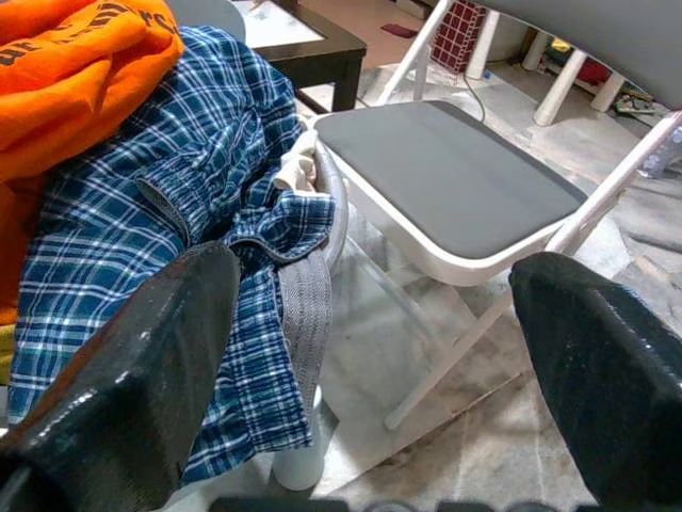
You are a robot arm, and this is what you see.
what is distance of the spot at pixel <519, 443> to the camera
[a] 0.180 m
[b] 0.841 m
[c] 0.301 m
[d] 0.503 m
b
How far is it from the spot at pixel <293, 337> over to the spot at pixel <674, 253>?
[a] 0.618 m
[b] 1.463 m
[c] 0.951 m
b
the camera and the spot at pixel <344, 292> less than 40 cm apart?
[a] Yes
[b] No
b
